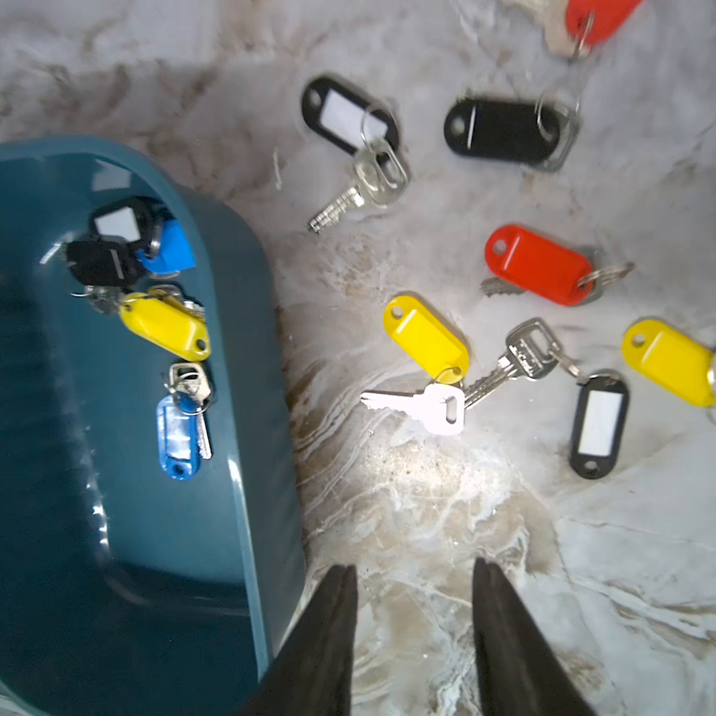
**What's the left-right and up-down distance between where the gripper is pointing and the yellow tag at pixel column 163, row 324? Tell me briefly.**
I'd say 13.2 cm left and 0.9 cm up.

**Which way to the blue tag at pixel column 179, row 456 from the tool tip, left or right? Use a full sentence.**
It's left for the blue tag at pixel column 179, row 456.

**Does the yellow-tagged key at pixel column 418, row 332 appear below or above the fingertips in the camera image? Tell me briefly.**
The yellow-tagged key at pixel column 418, row 332 appears above the fingertips in the camera image.

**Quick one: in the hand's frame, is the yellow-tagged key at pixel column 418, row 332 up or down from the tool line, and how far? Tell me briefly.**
Approximately 1.1 cm up.

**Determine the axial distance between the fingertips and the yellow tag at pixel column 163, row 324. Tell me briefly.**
About 12.9 cm.

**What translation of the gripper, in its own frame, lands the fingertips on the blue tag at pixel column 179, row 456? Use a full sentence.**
Move the gripper 13.6 cm left, 6.2 cm down and 11.7 cm forward.

